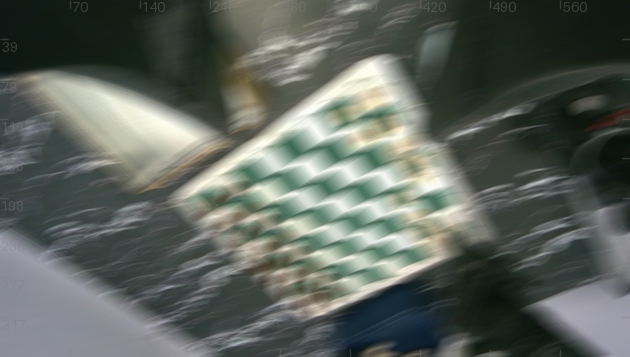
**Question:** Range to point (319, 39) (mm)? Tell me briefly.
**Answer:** Somewhere near 353mm.

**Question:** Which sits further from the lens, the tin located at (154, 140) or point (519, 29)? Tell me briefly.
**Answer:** That's the tin located at (154, 140).

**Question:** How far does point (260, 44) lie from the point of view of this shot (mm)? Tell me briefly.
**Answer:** Estimated at 356mm.

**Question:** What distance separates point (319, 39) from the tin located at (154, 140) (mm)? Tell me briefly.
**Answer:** Around 242mm.

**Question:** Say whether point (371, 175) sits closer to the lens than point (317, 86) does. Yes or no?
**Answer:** no

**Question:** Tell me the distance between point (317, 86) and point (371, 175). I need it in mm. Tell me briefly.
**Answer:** ~140mm

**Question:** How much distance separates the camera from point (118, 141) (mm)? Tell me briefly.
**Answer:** Close to 394mm.

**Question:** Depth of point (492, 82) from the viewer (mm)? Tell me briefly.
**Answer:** About 87mm from the camera.

